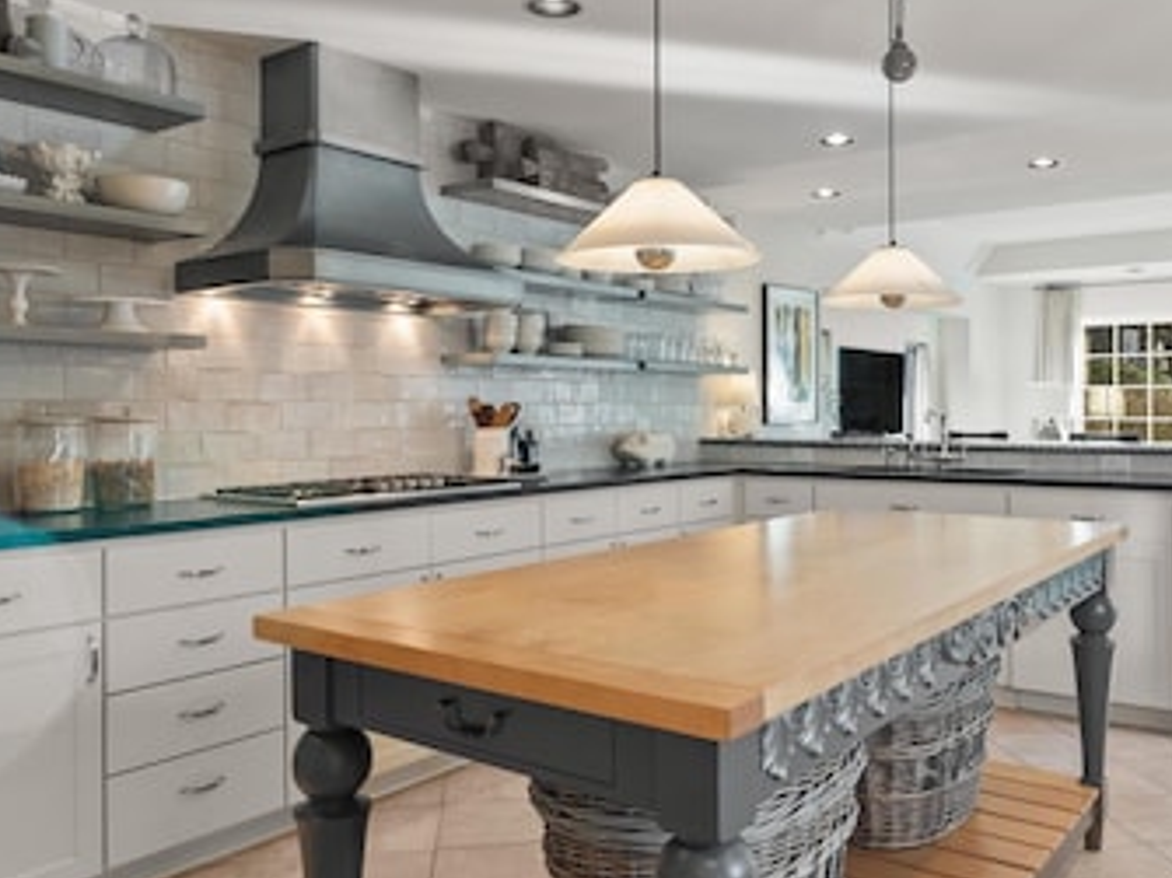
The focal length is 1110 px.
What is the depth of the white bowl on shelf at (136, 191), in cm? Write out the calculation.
Endpoints: (92, 183), (191, 199)
Actual span ≈ 28.7 cm
Span in pixels = sqrt((191 - 92)^2 + (199 - 183)^2) = 100 px
Depth = focal length * actual span / span in pixels = 1110 * 28.7 / 100 = 318.6 cm
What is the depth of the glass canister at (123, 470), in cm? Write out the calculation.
Endpoints: (121, 416), (121, 510)
Actual span ≈ 28.1 cm
Span in pixels = 510 - 416 = 94 px
Depth = focal length * actual span / span in pixels = 1110 * 28.1 / 94 = 331.8 cm
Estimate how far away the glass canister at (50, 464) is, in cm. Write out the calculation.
Endpoints: (50, 414), (50, 514)
Actual span ≈ 28.0 cm
Span in pixels = 514 - 414 = 100 px
Depth = focal length * actual span / span in pixels = 1110 * 28.0 / 100 = 310.8 cm
